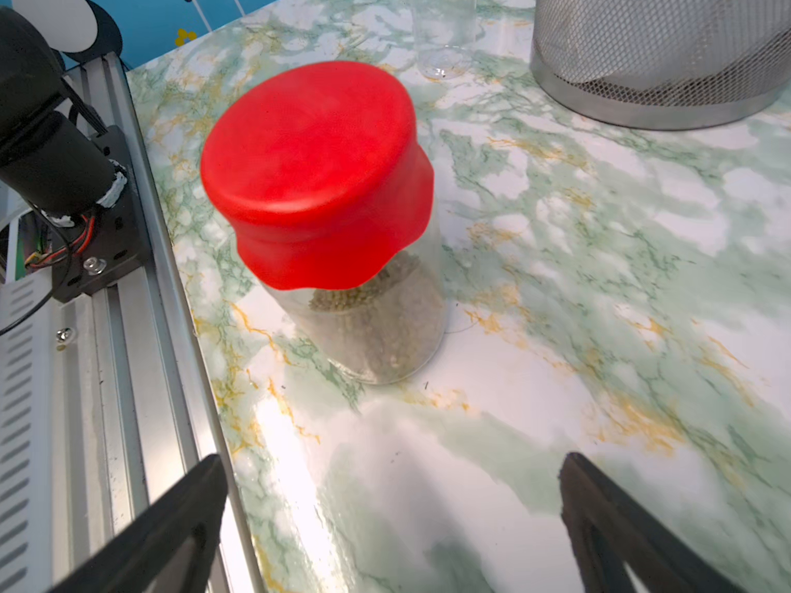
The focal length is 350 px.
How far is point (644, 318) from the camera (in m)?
0.19
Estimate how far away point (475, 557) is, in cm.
14.7
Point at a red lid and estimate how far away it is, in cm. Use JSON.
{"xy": [318, 172], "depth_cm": 8.9}
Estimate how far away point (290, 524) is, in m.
0.16
